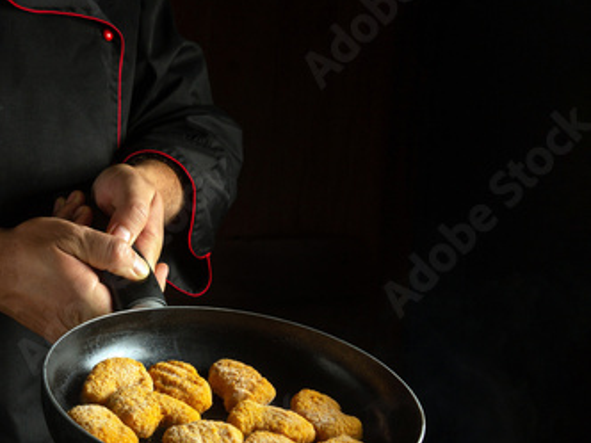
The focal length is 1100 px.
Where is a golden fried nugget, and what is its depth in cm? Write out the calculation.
Location: (271, 422)
Opposite edges: (232, 411), (314, 433)
Size in the image = √((314 - 232)² + (433 - 411)²) = 85 px
Real size ≈ 5.5 cm
Depth = focal length × real size / size in the image = 1100 × 5.5 / 85 = 71.2 cm
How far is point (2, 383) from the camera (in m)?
0.789
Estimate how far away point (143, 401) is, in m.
0.714
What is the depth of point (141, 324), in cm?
74.1
